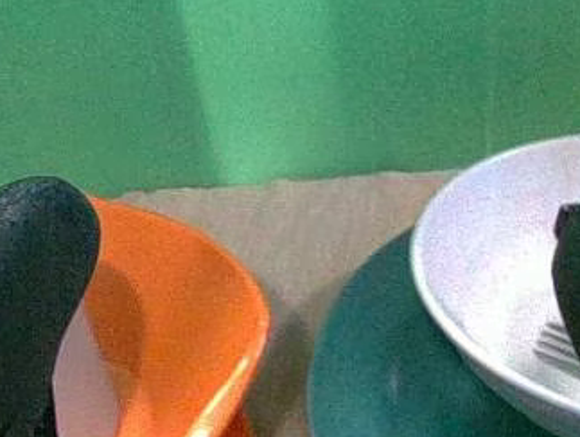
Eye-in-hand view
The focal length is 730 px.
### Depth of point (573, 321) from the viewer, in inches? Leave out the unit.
3.8

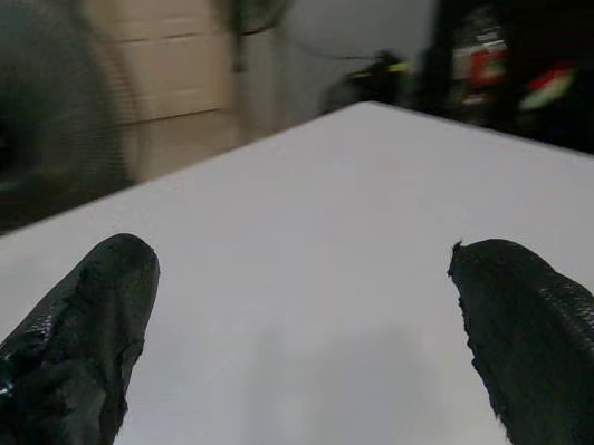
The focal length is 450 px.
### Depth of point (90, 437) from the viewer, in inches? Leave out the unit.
2.6

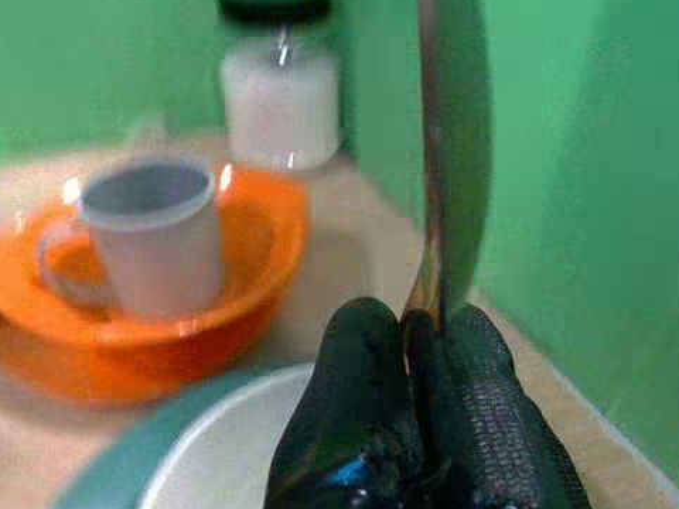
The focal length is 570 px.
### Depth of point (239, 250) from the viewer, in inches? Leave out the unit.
14.7

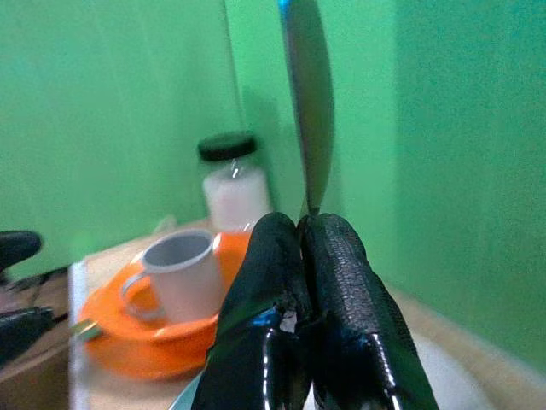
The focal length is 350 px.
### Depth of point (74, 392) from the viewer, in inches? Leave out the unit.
12.5

